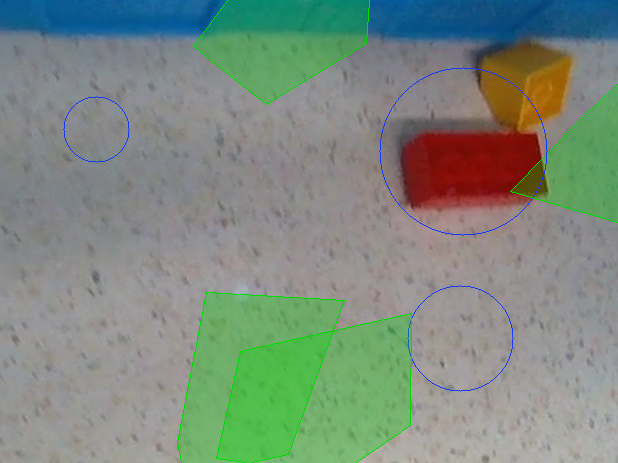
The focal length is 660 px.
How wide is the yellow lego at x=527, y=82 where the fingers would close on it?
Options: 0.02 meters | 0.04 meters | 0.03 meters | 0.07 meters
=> 0.04 meters
